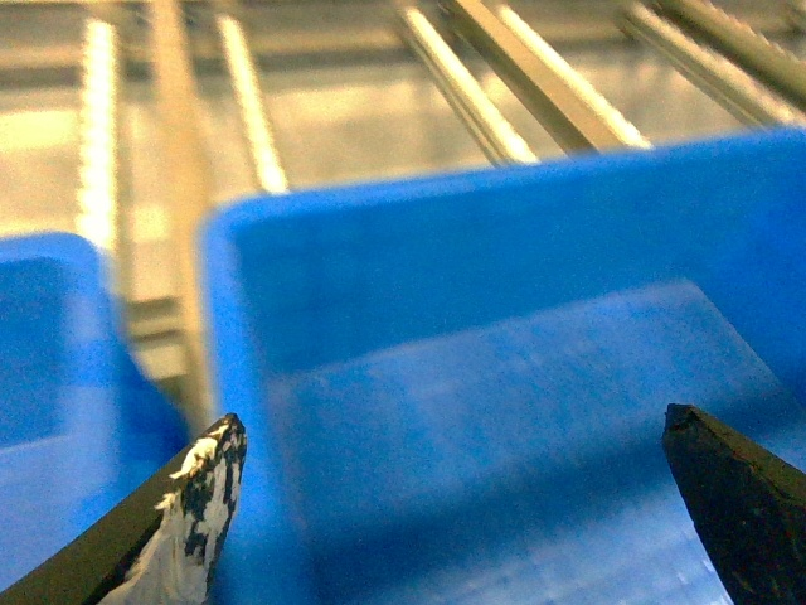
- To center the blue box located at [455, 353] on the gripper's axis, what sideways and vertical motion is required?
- Right by 1.0 in, then down by 6.1 in
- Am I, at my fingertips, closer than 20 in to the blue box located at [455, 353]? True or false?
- True
